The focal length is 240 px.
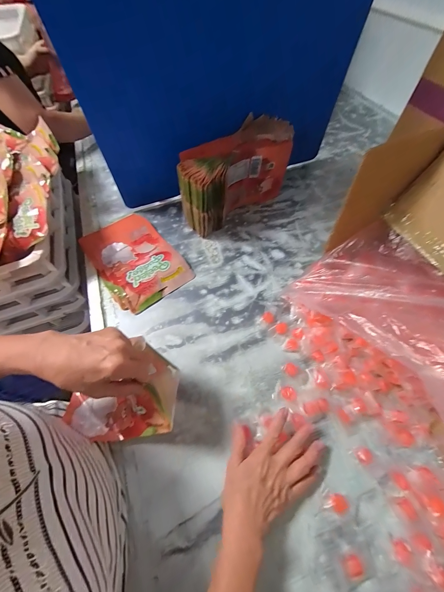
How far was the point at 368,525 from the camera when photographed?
330mm

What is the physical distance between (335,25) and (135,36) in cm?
36.4

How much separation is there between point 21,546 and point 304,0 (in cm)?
63.7

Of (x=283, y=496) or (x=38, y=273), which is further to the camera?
(x=38, y=273)

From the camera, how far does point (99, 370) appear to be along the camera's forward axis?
26.6 centimetres

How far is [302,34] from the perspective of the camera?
0.356 m

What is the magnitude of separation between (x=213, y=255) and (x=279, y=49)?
0.364m

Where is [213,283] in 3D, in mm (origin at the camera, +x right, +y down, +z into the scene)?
(-19, -27, 538)

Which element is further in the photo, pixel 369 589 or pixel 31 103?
pixel 31 103

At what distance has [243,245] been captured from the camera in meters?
0.594

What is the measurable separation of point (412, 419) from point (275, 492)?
0.785 feet

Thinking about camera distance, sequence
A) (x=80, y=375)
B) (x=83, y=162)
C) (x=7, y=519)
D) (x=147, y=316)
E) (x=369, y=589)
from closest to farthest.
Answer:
(x=7, y=519), (x=80, y=375), (x=369, y=589), (x=147, y=316), (x=83, y=162)

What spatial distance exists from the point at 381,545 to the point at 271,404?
0.689 feet

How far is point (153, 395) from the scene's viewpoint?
0.325m

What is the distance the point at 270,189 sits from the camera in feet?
2.100

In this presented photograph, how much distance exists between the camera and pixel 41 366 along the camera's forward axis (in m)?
0.257

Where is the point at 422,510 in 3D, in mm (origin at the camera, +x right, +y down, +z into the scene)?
(265, 285, 321)

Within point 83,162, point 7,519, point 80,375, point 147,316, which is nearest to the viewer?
point 7,519

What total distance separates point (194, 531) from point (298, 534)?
5.50 inches

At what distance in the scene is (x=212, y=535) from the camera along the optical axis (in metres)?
0.324

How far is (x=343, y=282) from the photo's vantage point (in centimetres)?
41.7

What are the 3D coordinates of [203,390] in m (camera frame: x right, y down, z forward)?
(-0.032, 0.163, 0.418)

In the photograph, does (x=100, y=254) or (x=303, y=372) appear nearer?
(x=303, y=372)
